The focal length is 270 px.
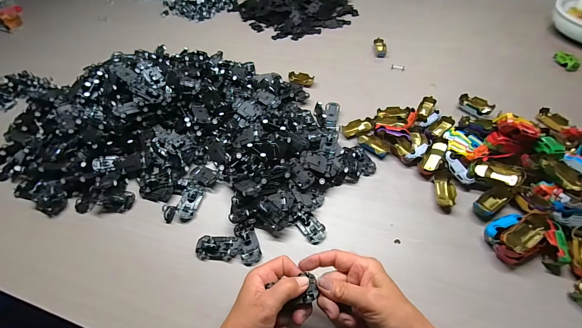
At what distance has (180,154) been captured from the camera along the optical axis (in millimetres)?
493

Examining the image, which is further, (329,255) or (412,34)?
(412,34)

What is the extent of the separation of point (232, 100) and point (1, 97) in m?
0.59

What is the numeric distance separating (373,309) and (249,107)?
0.41 meters

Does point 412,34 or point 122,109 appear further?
point 412,34

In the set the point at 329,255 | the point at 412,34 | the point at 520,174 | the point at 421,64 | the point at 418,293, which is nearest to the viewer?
the point at 329,255

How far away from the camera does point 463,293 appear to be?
35.5cm

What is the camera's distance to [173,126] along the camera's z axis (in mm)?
539

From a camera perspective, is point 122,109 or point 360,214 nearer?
point 360,214

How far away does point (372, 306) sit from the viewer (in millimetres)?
260

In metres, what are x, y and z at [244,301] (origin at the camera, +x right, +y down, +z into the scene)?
(-0.049, 0.145, 0.283)

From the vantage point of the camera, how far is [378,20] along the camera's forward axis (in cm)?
82.1

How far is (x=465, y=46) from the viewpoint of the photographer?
28.24 inches

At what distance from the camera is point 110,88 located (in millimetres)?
522

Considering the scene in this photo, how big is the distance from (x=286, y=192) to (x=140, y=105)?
1.033 feet

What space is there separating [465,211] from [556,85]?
452 millimetres

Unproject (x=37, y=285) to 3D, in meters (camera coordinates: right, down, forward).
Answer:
(-0.371, 0.177, 0.391)

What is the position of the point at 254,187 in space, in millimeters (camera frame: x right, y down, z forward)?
(-57, 36, 419)

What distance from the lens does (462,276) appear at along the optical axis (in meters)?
0.37

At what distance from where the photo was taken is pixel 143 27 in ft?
2.87

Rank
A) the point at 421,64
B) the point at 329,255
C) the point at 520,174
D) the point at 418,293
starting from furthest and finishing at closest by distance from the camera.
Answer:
the point at 421,64 → the point at 520,174 → the point at 418,293 → the point at 329,255

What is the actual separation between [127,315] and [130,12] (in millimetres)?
997

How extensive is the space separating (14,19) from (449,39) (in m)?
1.43
